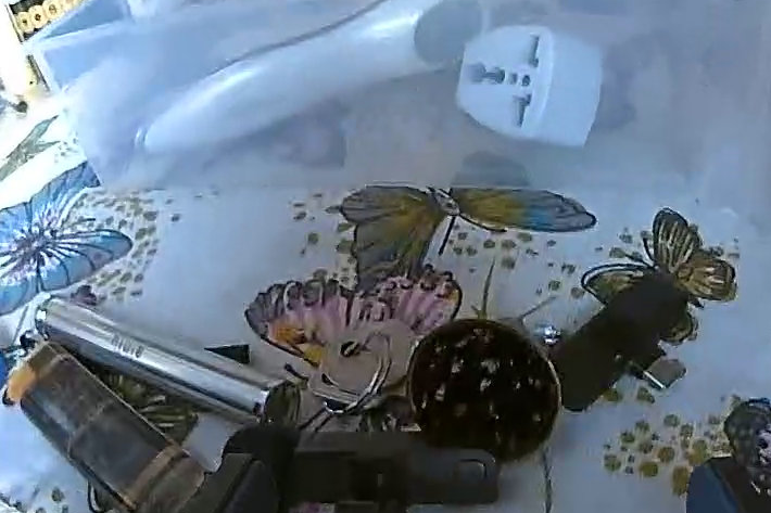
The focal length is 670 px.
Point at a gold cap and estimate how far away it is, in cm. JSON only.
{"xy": [20, 377], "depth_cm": 16.4}
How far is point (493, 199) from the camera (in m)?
0.204
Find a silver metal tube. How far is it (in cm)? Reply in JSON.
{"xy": [160, 358], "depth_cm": 16.2}
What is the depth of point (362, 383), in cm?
16.3
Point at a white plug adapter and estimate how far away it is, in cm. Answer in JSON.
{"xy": [526, 84], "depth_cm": 18.1}
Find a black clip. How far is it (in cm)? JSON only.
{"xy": [621, 331], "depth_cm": 16.6}
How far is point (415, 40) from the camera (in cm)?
17.5
